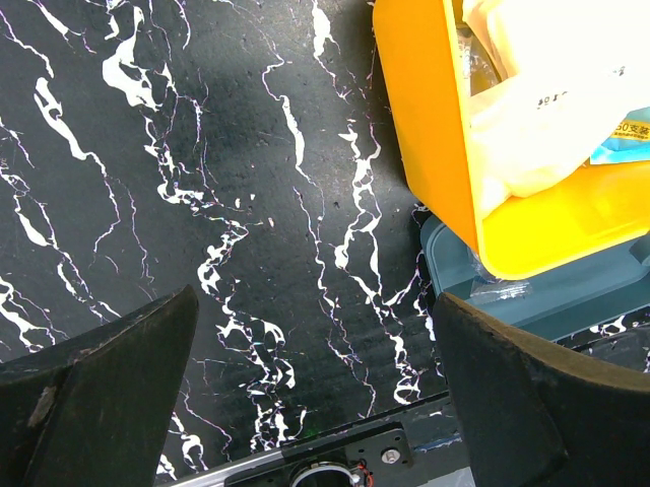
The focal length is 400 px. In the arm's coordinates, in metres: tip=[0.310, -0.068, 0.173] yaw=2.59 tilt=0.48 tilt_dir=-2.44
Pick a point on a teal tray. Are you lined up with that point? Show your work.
Teal tray: at (585, 293)
Going straight down, the gripper lands at: (282, 185)
Gap right in the image: about 0.281 m
Gap up in the image: about -0.113 m
Image right, in the arm's axes = (cos(yaw), sin(yaw)) = (cos(2.59), sin(2.59)) = (-0.852, 0.524)
Image up, in the arm's axes = (-sin(yaw), cos(yaw)) = (-0.524, -0.852)
Move = gap right * image right + gap up * image up = 0.281 * (-0.852, 0.524) + (-0.113) * (-0.524, -0.852) = (-0.180, 0.244) m
Goal = tip + move = (0.310, -0.068) + (-0.180, 0.244) = (0.130, 0.176) m
Distance to move = sqrt((-0.180)^2 + 0.244^2) = 0.303 m
Lined up (within 0.02 m)? 0.303 >= 0.02, so no
